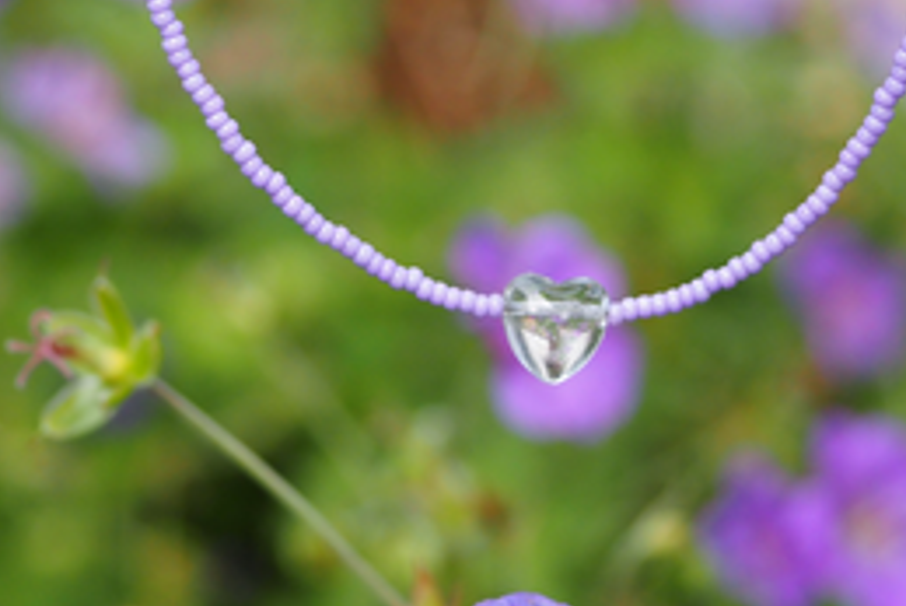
Input: i need the depth for the purple blossom cluster near column 848, row 534
Answer in cm. Return JSON.
Output: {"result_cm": 36.3}
Input: What's the depth of the glass heart charm in this frame? Answer in cm. Return JSON.
Output: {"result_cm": 23.1}
Input: Which is more close to camera, the surface at column 788, row 355 or the green stem near column 288, row 499? Return JSON.
Output: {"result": "green stem near column 288, row 499"}
Input: Let me know the depth of the surface at column 886, row 544. Answer in cm. Return JSON.
Output: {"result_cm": 37.0}
Input: does the camera sit more than 59 cm from the surface at column 127, row 548
Return JSON.
Output: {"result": false}
